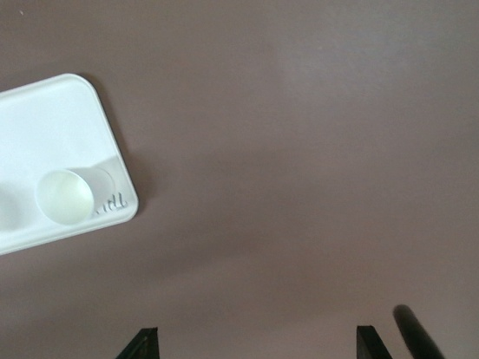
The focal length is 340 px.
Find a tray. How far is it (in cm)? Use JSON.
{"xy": [55, 127], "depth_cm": 48.2}
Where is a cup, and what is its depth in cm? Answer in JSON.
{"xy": [68, 194], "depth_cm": 48.0}
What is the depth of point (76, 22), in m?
0.447
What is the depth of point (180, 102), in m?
0.477
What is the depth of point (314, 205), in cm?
52.2
